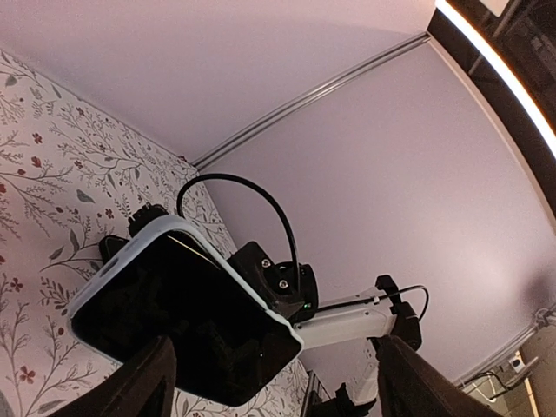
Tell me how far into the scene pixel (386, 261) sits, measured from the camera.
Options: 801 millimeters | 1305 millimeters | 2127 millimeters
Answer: 801 millimeters
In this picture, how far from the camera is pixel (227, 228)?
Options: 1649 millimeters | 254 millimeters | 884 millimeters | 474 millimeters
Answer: 884 millimeters
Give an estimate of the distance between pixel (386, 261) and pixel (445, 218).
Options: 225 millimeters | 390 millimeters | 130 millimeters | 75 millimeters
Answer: 225 millimeters
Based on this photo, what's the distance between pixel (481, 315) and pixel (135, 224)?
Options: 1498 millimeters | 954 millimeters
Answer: 954 millimeters
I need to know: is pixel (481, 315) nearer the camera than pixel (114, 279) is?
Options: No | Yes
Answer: No
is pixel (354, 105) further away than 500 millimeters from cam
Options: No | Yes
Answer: Yes
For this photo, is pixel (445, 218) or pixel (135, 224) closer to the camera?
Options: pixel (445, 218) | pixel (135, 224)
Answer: pixel (135, 224)
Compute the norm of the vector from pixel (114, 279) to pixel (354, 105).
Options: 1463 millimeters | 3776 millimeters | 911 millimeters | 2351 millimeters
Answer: 911 millimeters
